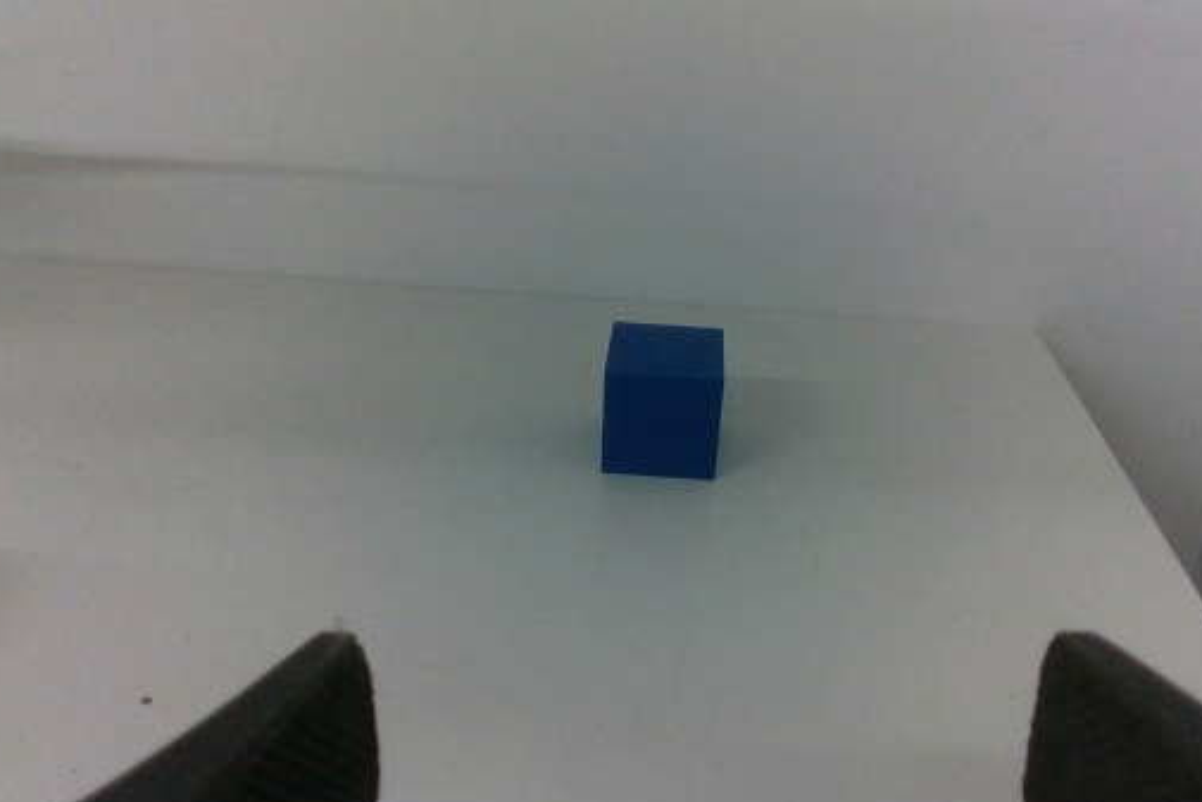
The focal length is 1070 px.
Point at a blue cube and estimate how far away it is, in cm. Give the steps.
Position in the image: (662, 398)
Opposite edges: (658, 477), (668, 327)
Size in pixels = sqrt((668 - 658)^2 + (477 - 327)^2) = 150 px
Real size ≈ 6.7 cm
Distance = focal length * real size / size in pixels = 1070 * 6.7 / 150 = 47.8 cm
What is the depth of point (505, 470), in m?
0.474
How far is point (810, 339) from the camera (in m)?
0.617
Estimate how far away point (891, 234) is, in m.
0.627
